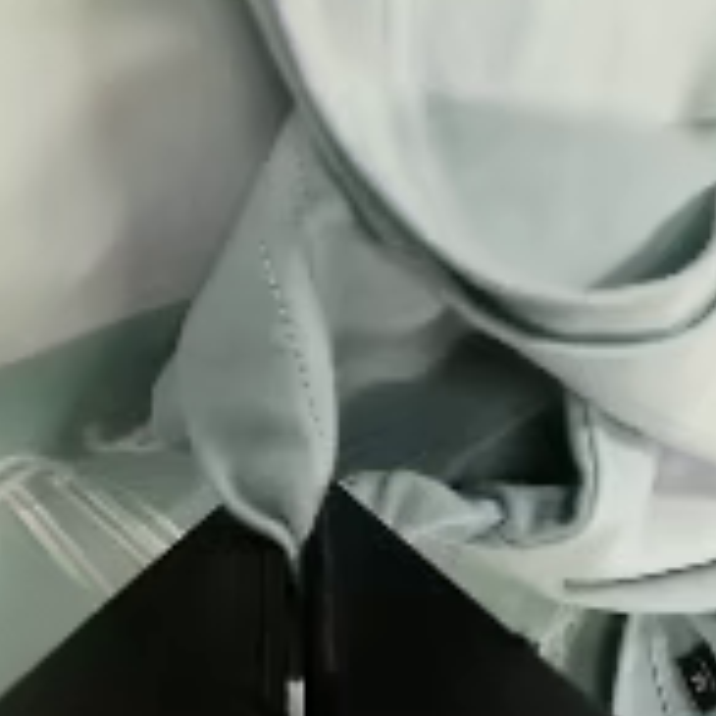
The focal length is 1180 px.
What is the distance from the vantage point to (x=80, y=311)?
0.15 metres

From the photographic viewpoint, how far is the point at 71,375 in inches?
6.00

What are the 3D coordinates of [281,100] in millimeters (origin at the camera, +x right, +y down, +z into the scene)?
(-10, -35, 158)

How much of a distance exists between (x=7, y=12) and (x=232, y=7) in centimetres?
3.1

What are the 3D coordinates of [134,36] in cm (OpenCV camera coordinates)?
(-2.6, -3.8, 13.7)

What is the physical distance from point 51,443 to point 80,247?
28 millimetres

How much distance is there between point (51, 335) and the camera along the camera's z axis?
147mm

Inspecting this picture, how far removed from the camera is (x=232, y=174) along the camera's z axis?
0.16 meters

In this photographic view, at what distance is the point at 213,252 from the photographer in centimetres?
16.1

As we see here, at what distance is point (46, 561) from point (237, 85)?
2.77 inches

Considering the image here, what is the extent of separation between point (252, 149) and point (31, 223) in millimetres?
33

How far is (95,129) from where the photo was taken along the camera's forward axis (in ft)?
0.46

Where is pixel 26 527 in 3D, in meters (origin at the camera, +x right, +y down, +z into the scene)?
(-0.045, 0.023, 0.158)

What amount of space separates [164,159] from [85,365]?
1.14 inches

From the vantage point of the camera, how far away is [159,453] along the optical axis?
0.17 m

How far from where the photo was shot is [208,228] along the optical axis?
0.16m

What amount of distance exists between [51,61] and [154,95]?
0.01 meters

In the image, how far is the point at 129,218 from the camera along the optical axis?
0.15 meters
